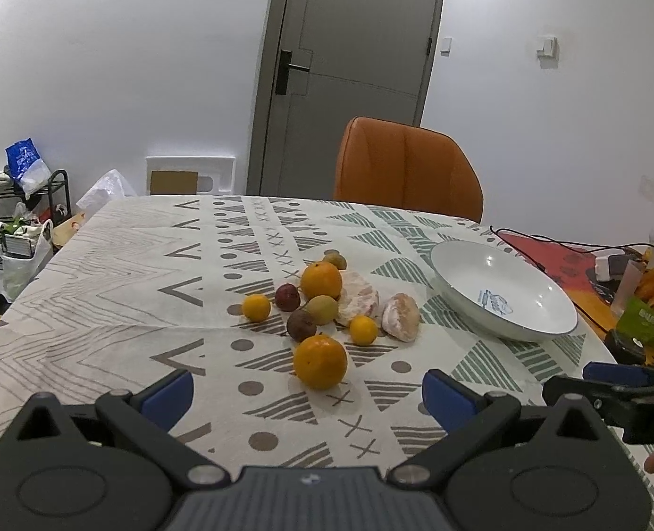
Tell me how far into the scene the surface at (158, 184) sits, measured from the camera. 1586 mm
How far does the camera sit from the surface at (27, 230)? 1178 mm
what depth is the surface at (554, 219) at 1003 mm
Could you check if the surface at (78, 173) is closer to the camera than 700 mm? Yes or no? no
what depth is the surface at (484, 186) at 1355 mm
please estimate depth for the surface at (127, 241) 391 mm
